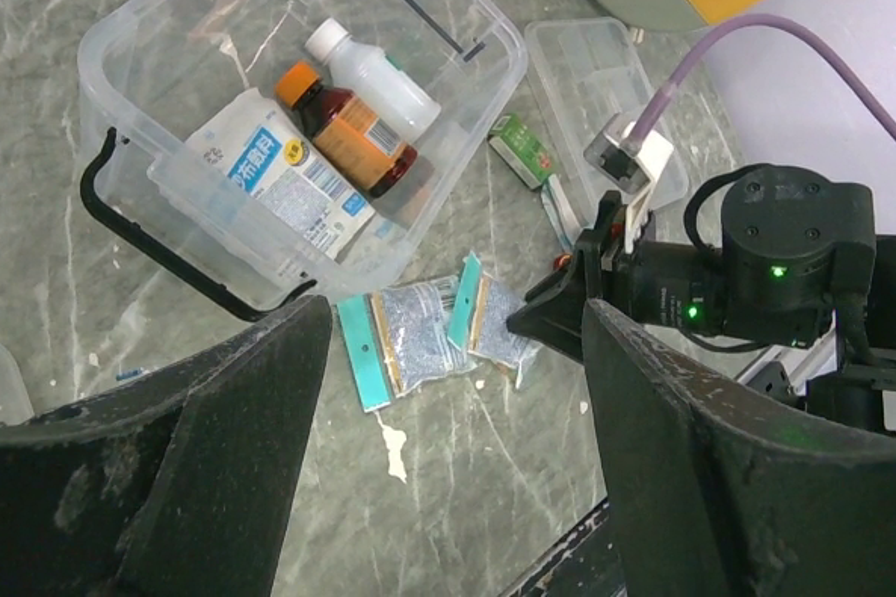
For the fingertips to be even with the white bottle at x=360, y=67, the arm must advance 267 millimeters.
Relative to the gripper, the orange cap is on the left.
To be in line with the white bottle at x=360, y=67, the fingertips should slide 85 millimeters to the left.
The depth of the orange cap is 383 millimeters.
